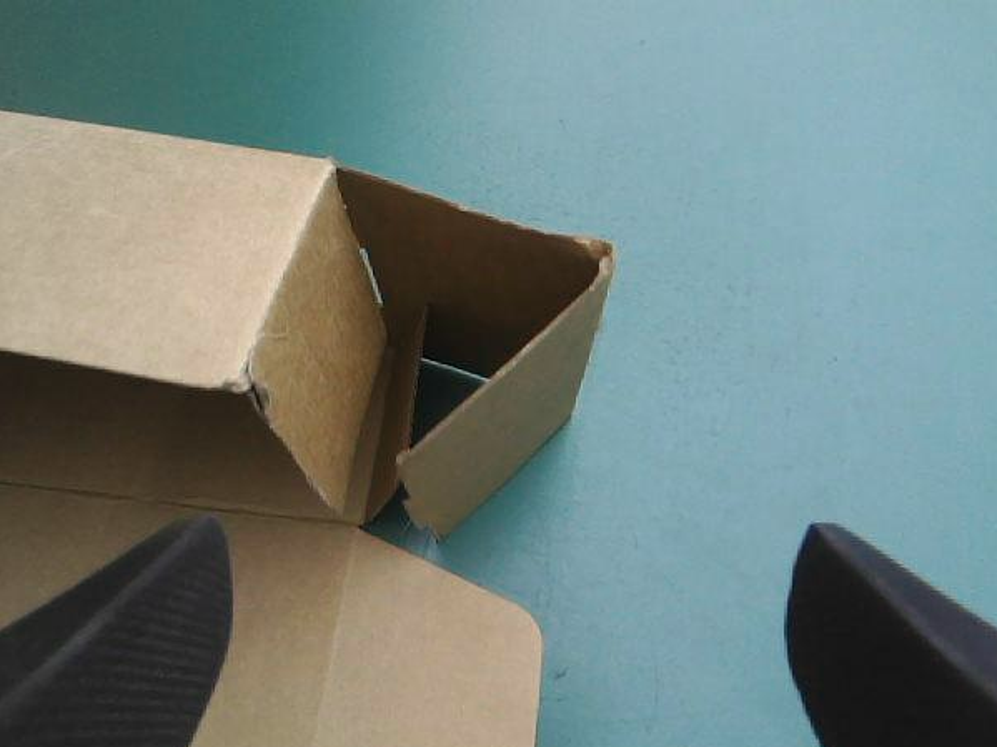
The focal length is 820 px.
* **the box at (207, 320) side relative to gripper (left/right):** Left
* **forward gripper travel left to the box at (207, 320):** 14.0 cm
